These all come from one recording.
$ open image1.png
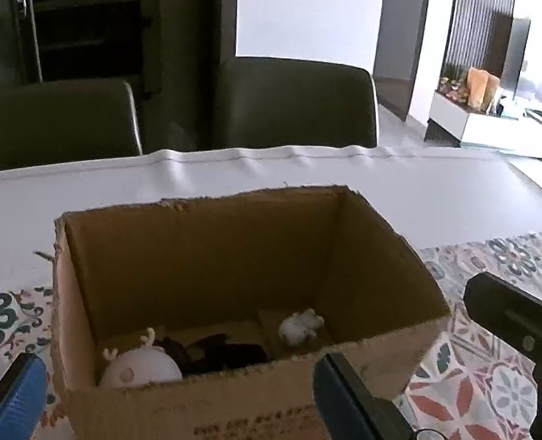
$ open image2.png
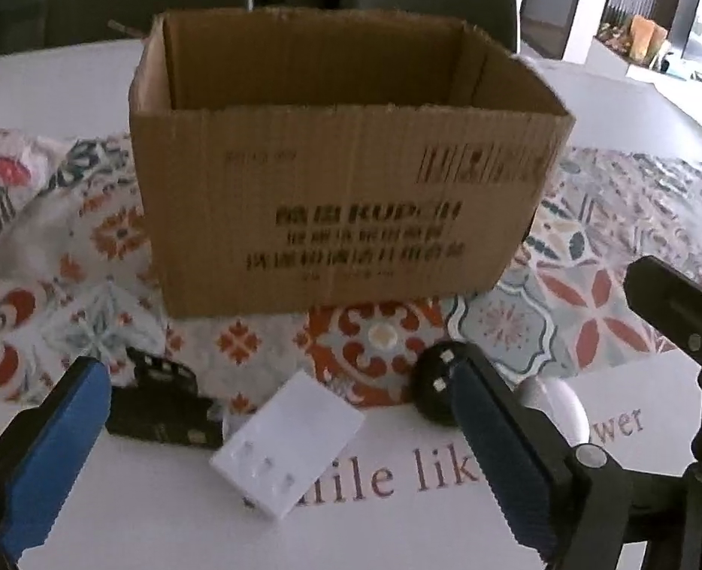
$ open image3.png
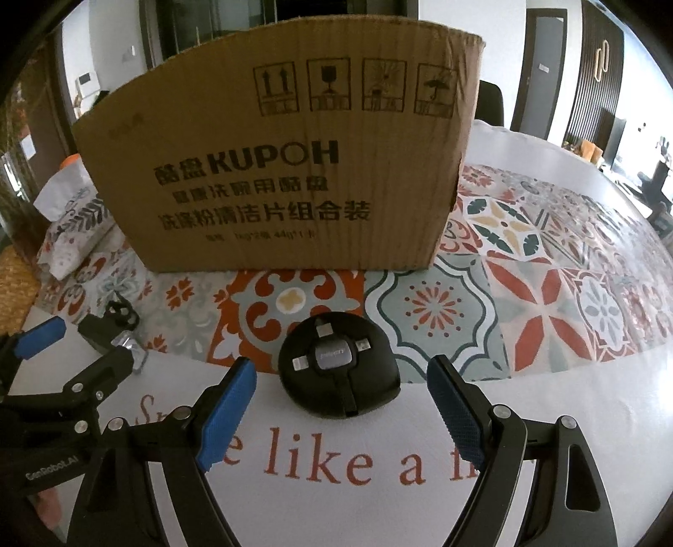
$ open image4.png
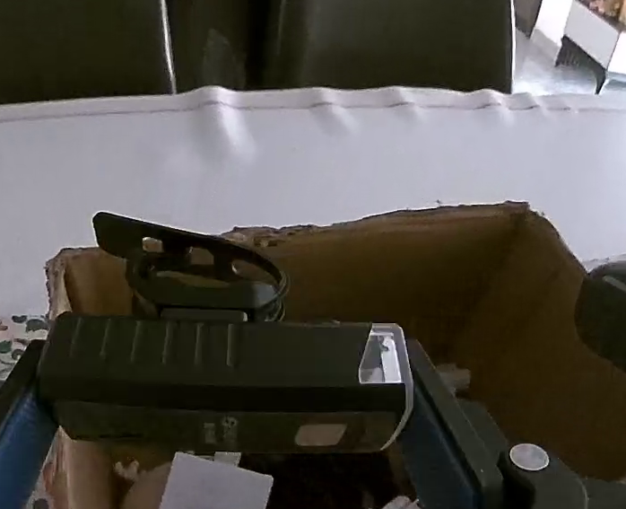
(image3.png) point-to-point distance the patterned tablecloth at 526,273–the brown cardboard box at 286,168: 193 millimetres
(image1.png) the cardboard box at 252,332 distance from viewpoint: 380 millimetres
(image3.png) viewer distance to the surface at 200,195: 124 millimetres
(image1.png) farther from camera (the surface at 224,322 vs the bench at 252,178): the bench at 252,178
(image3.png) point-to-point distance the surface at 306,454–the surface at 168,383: 97 millimetres
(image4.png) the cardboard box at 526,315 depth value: 288 millimetres
